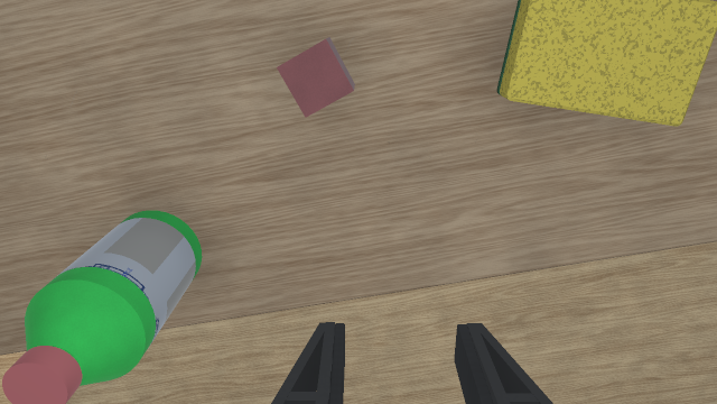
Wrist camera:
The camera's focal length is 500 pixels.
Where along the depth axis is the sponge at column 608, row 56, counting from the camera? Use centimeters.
Roughly 29.7cm
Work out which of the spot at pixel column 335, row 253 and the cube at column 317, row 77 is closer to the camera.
The cube at column 317, row 77
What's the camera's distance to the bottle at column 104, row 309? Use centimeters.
Roughly 26.2cm
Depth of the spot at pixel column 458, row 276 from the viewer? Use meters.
Roughly 0.379m
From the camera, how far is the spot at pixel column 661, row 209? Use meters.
Roughly 0.359m
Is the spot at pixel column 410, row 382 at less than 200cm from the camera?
Yes
